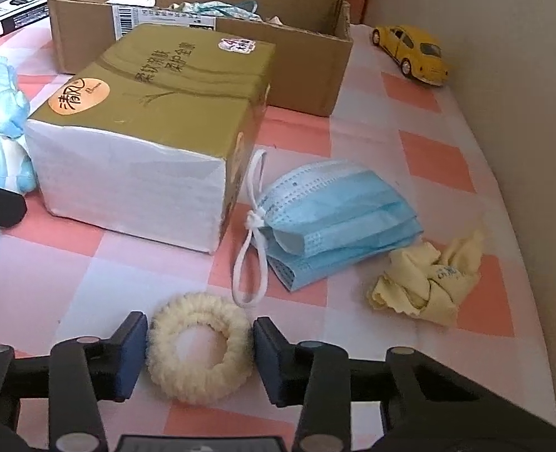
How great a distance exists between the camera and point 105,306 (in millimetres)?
166

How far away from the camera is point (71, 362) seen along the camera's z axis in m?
0.080

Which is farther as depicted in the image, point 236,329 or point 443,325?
point 443,325

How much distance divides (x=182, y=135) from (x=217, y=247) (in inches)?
2.24

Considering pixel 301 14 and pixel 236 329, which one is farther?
pixel 301 14

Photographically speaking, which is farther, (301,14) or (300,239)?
(301,14)

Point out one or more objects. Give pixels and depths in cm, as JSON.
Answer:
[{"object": "crumpled yellow cloth", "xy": [427, 287], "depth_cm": 17.4}, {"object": "yellow toy car", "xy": [410, 53], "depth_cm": 38.5}, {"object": "cream scrunchie", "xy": [202, 390], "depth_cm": 14.0}]

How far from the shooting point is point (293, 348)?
0.364 feet

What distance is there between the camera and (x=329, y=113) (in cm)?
29.7

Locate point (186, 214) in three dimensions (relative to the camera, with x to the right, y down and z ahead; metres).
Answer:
(-0.040, -0.005, 0.177)

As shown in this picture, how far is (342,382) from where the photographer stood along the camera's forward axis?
3.22 inches

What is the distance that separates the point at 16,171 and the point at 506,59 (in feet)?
1.200

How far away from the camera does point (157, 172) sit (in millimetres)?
163

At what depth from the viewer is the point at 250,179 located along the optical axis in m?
0.232

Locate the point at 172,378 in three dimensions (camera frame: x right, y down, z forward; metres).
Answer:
(-0.037, 0.056, 0.140)

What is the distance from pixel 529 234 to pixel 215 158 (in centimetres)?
22.0

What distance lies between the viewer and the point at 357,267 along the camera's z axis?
206mm

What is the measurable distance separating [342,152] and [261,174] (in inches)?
2.55
